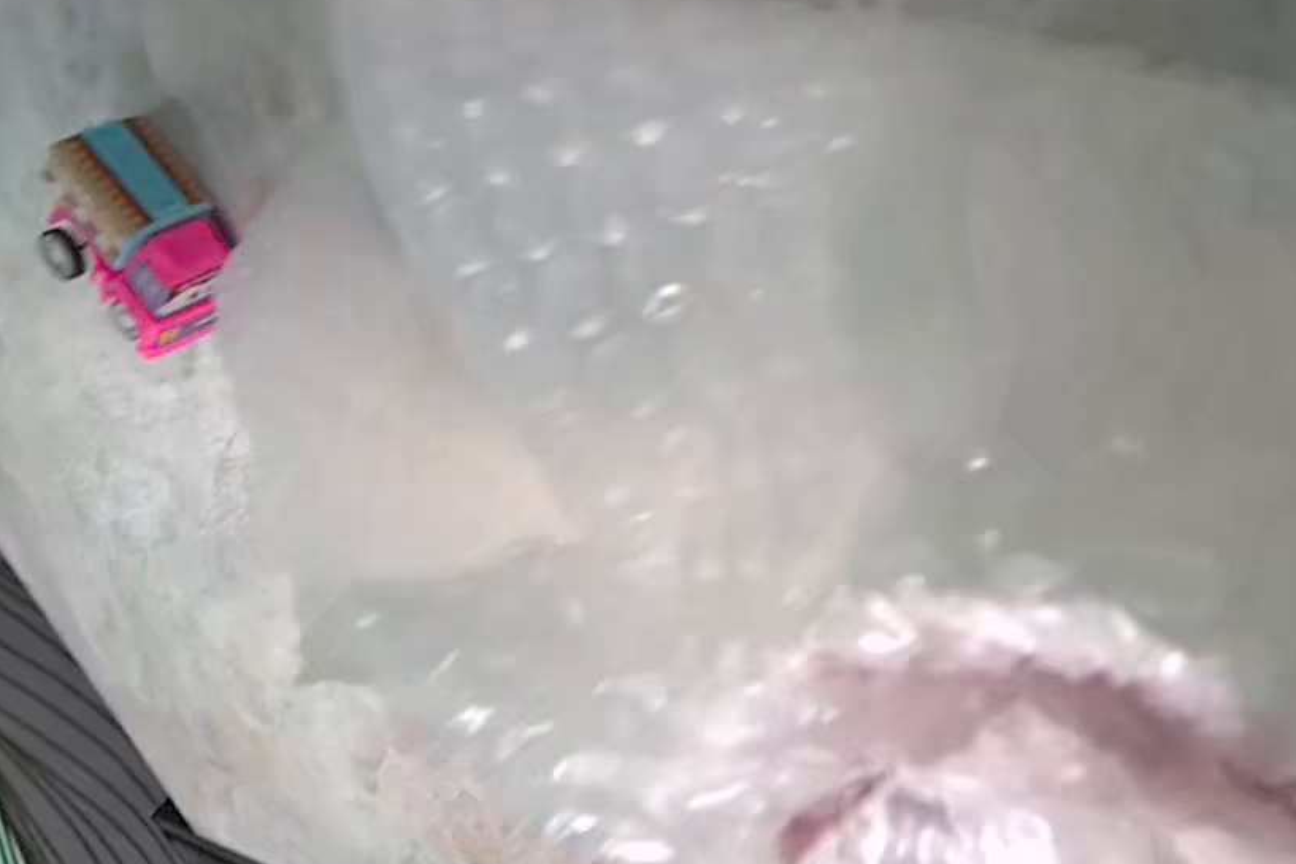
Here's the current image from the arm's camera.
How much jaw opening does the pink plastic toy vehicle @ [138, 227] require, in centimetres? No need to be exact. Somewhere near 3 centimetres.
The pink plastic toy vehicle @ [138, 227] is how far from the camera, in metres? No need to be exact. I'd say 0.27 metres.
